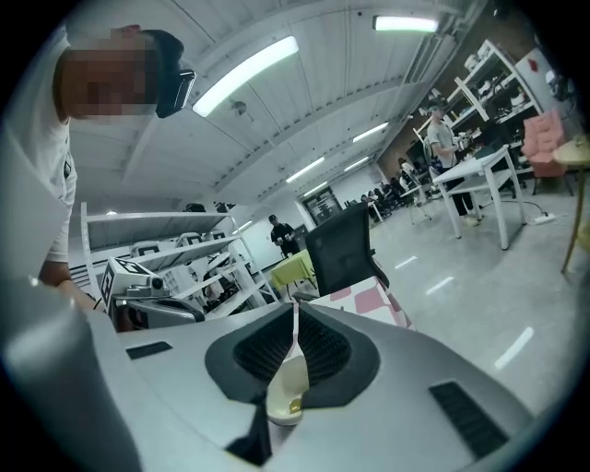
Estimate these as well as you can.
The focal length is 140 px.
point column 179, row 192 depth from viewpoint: 2.07 m.
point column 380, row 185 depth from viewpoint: 4.32 m.
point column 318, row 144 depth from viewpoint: 3.39 m.
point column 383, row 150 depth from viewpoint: 4.22 m.
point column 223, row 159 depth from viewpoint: 2.28 m.
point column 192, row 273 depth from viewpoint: 4.24 m.
